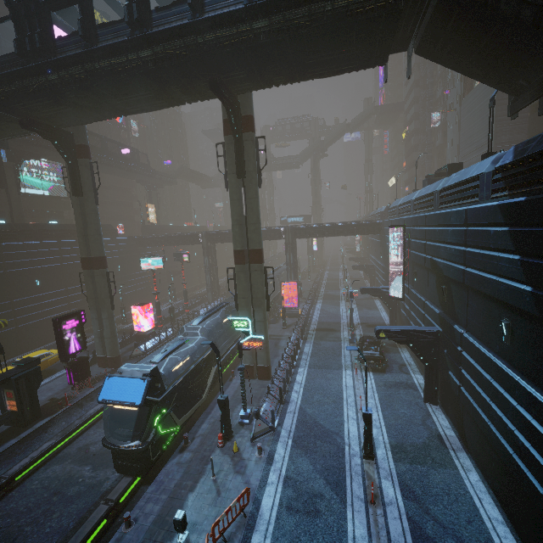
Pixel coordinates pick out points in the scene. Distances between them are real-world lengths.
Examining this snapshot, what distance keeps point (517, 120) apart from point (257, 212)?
3129cm

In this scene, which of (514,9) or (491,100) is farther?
(491,100)

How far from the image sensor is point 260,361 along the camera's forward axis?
68.6 feet

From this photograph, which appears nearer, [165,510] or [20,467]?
[165,510]

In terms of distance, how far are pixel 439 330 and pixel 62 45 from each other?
26382 millimetres

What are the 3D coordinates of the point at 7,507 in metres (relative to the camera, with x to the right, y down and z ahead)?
(-12.85, 11.49, 13.20)

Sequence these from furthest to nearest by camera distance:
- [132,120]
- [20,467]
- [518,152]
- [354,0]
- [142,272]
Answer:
[132,120] > [142,272] > [20,467] > [354,0] > [518,152]

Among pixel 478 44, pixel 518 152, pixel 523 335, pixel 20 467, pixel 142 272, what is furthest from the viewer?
pixel 142 272

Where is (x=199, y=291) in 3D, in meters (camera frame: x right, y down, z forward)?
(-15.05, 4.19, 57.00)

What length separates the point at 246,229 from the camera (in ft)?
65.7

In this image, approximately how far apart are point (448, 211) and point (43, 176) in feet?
176

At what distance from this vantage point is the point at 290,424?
52.8 feet

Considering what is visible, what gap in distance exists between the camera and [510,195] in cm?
1094

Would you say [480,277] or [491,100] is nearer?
[480,277]

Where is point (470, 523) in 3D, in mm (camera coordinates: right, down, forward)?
(7529, 9519, 10273)

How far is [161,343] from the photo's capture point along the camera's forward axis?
29.7m

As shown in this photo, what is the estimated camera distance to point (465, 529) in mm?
10086

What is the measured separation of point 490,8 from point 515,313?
11.7m

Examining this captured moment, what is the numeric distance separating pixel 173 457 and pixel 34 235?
31.3m

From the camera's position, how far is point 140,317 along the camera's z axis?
4022 cm

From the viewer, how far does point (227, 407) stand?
1512cm

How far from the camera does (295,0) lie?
452 inches

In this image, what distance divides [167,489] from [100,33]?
22603 millimetres
